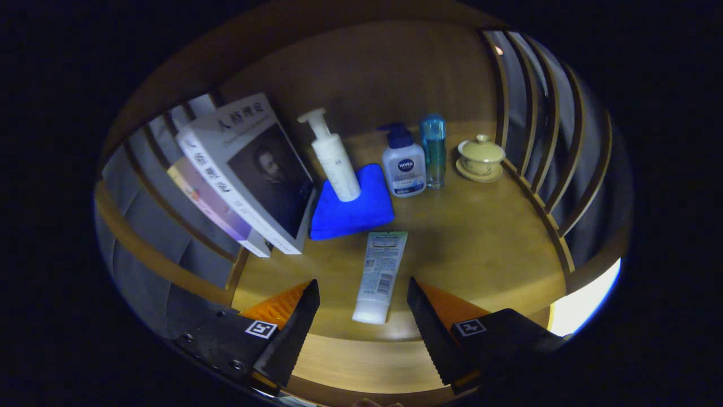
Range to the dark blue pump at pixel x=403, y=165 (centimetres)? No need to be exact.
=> It's 25 centimetres away.
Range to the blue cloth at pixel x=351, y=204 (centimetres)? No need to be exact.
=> It's 29 centimetres away.
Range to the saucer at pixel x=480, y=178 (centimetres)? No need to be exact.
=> It's 26 centimetres away.
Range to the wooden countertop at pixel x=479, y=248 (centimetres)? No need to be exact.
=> It's 20 centimetres away.
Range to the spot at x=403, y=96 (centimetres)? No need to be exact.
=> It's 25 centimetres away.
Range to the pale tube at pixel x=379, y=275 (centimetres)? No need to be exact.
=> It's 20 centimetres away.
